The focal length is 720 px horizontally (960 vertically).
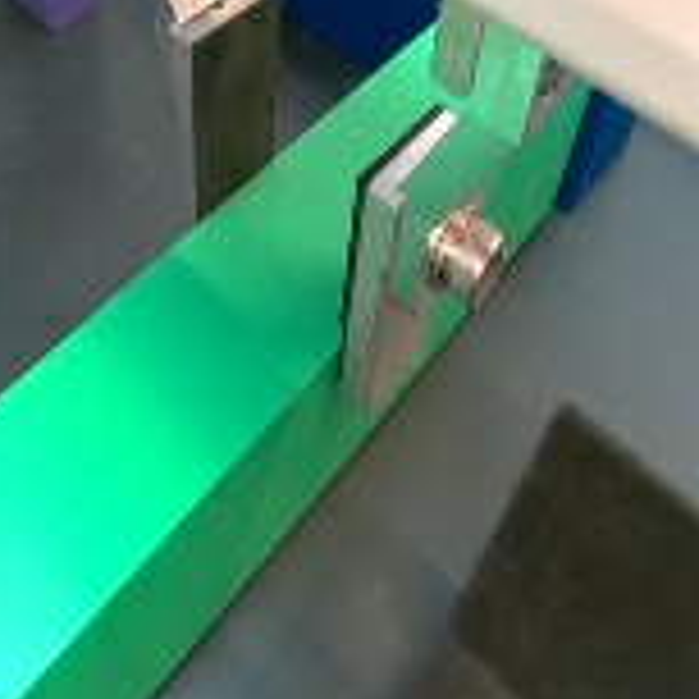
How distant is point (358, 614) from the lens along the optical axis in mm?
150

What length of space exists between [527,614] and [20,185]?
0.538ft

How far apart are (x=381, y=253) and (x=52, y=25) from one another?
0.574ft

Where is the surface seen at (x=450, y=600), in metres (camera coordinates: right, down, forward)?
(0.021, 0.041, 0.155)

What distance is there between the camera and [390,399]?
17.6 cm

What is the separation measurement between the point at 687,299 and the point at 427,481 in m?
0.09

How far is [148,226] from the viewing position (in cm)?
20.2

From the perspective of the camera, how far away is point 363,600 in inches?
5.99

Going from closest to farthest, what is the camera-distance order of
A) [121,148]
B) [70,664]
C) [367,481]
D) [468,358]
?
[70,664] → [367,481] → [468,358] → [121,148]

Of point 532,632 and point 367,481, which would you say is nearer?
point 532,632

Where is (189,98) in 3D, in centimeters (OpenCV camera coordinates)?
(-3.3, -3.8, 14.6)

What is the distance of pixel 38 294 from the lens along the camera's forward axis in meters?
0.18

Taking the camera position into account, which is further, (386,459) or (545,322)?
(545,322)

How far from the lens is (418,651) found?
148mm

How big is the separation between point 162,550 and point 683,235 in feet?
0.57

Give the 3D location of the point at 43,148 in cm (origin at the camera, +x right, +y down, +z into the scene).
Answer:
(-9.4, -4.6, 21.3)

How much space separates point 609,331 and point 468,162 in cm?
9.4

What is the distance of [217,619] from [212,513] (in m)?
0.02

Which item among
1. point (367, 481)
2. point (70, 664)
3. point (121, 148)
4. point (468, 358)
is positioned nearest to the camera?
point (70, 664)

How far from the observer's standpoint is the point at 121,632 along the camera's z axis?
120mm

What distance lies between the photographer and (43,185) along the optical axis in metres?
0.20

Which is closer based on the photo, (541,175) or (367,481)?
(367,481)

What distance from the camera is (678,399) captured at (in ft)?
0.63
